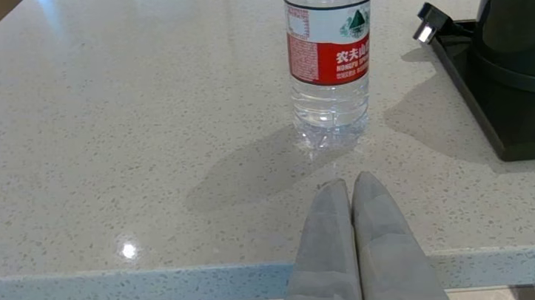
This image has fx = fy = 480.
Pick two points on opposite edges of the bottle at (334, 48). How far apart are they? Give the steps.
Actual size ≈ 5.9 cm
Endpoints: (288, 48), (368, 48)
Size in the image = 368 - 288 = 80 px
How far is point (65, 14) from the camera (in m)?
0.660
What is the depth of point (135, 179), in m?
0.391
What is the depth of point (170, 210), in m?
0.363
